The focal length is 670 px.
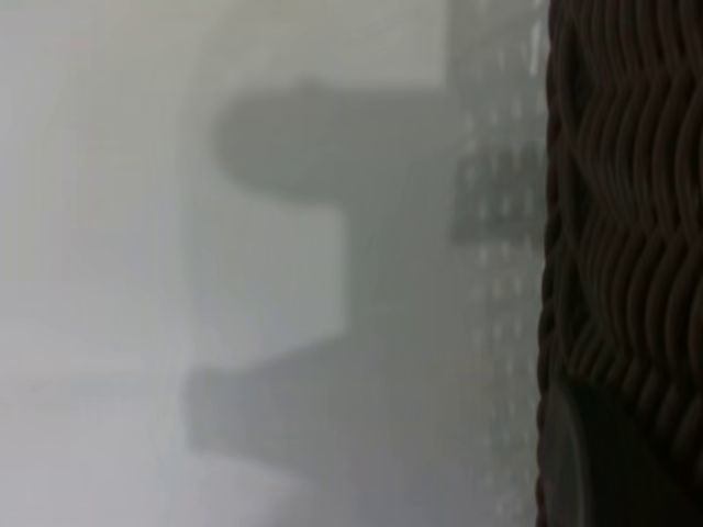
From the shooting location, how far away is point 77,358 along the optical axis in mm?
210

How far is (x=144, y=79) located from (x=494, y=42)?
0.102 meters

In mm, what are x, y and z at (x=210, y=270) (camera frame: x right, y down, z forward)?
(-45, 0, 204)

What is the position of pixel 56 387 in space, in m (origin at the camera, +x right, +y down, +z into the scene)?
(-0.094, 0.036, 0.211)

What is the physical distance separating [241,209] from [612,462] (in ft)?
0.445

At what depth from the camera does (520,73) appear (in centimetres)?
19.5

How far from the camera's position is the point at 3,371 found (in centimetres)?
21.1

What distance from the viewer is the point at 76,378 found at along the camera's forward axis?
211 mm

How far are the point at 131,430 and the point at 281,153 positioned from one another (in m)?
0.099

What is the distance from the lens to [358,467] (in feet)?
0.688

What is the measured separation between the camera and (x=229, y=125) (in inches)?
7.84

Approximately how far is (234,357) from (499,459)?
0.087 meters

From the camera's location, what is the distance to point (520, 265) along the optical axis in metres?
0.202

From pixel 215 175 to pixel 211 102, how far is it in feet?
0.069

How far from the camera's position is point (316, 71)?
19.7 centimetres

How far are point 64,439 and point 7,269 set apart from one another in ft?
0.183

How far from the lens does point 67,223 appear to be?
0.671 feet

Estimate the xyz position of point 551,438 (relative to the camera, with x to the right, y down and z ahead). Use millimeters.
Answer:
(35, 30, 122)
